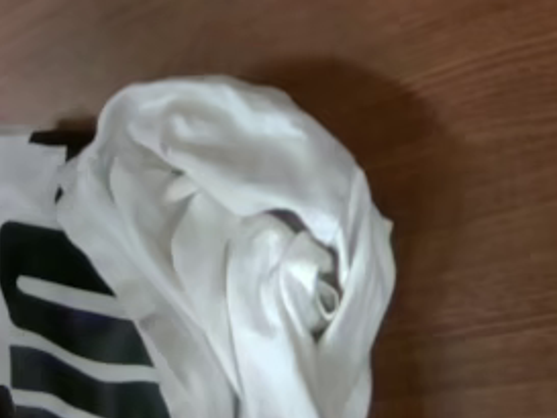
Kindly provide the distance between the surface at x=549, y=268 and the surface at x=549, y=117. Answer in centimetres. 5.6 cm
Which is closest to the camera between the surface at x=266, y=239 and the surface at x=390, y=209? the surface at x=266, y=239
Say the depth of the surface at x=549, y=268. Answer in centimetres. 24.1 cm
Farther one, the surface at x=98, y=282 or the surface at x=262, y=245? the surface at x=98, y=282
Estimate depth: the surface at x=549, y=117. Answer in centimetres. 23.5 cm
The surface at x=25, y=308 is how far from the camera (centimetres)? 28.6 cm
